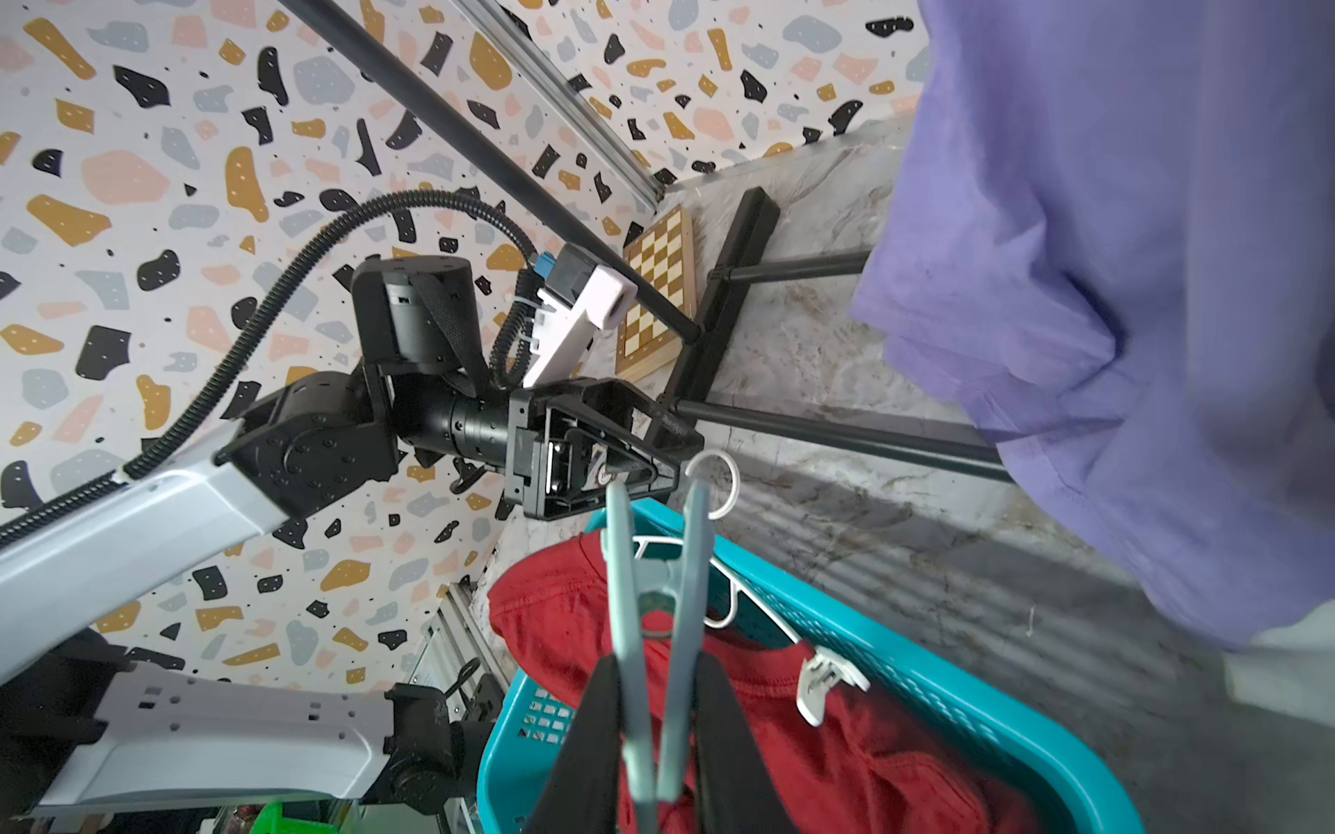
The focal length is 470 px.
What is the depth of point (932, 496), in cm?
33.2
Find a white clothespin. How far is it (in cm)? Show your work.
Location: (827, 670)
Edges: (796, 702), (851, 661)
Size in the image = sqrt((851 - 796)**2 + (702 - 661)**2) = 69 px
True size ~ 3.5 cm
Distance from the camera = focal length * true size / size in the image = 470 * 3.5 / 69 = 23.8 cm
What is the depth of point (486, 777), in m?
0.38
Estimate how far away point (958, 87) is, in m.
0.19
